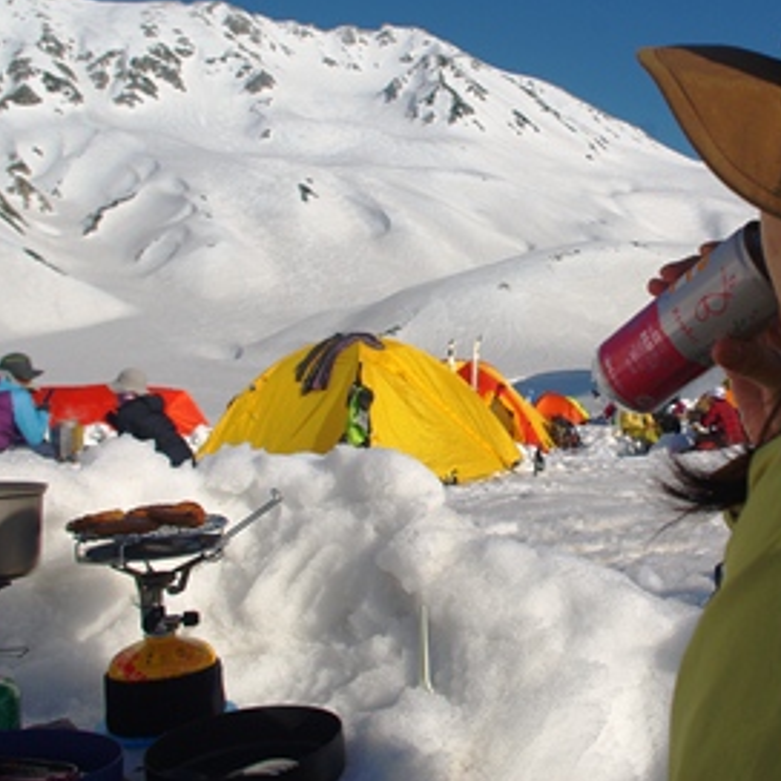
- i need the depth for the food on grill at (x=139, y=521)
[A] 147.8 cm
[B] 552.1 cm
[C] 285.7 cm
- A
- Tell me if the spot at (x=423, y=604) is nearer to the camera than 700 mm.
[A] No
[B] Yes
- A
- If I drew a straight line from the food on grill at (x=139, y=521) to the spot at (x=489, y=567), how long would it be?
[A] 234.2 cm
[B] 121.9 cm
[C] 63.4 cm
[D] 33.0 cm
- D
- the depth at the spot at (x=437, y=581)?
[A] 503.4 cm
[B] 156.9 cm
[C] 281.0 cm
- B
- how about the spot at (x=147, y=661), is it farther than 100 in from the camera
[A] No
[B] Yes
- A
